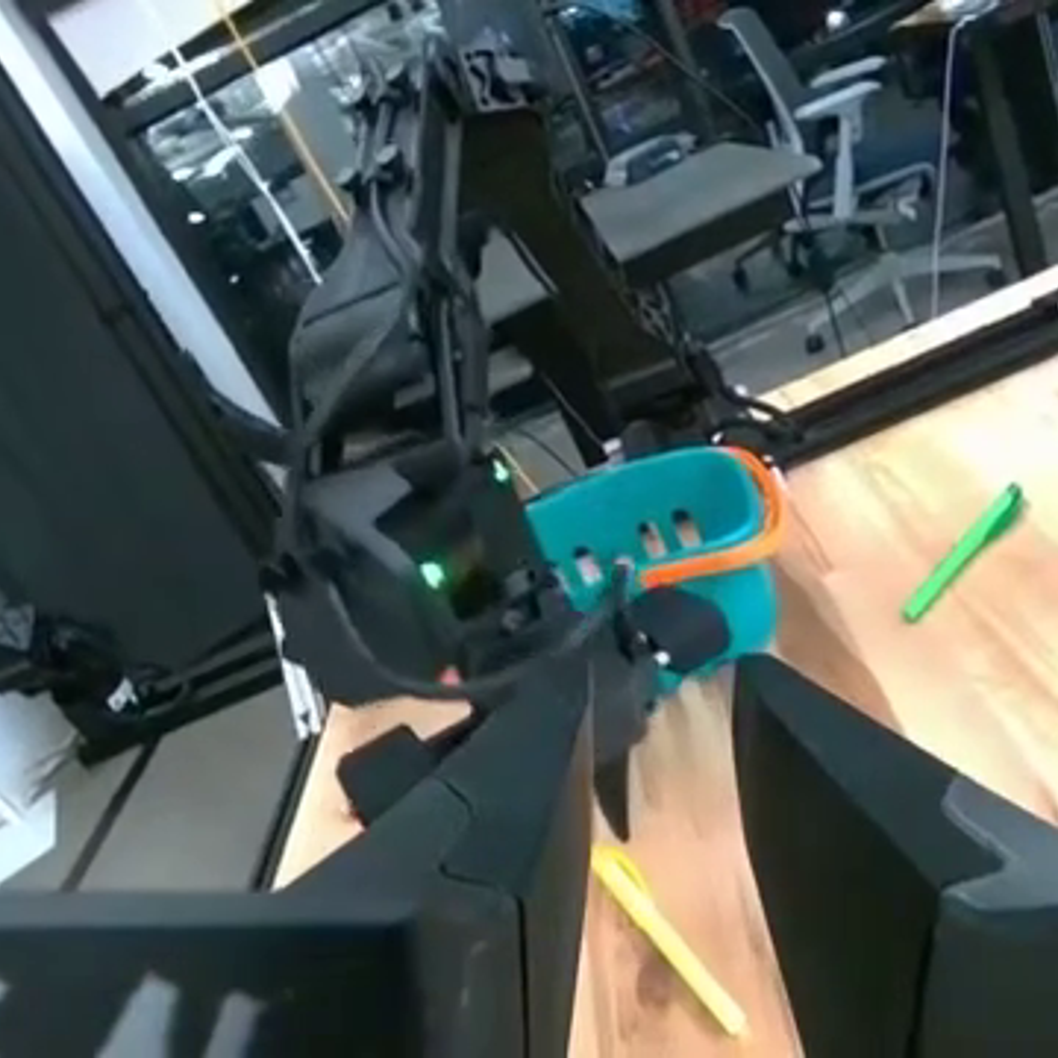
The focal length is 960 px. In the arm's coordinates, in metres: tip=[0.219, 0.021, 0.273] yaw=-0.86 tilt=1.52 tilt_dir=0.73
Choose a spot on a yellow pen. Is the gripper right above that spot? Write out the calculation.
Yellow pen: at (712, 997)
Spot straight below the gripper: below the image
Gap right in the image ≈ -0.075 m
Gap up in the image ≈ 0.201 m
Image right, in the arm's axes = (cos(yaw), sin(yaw)) = (cos(-0.86), sin(-0.86)) = (0.652, -0.758)
Image up, in the arm's axes = (-sin(yaw), cos(yaw)) = (0.758, 0.652)
Move = gap right · image right + gap up · image up = -0.075 · (0.652, -0.758) + 0.201 · (0.758, 0.652) = (0.103, 0.188) m
Goal = tip + move = (0.219, 0.021) + (0.103, 0.188) = (0.322, 0.209) m
Length of the move = √(0.103² + 0.188²) = 0.214 m
Lined up (within 0.02 m)? 0.214 ≥ 0.02, so no
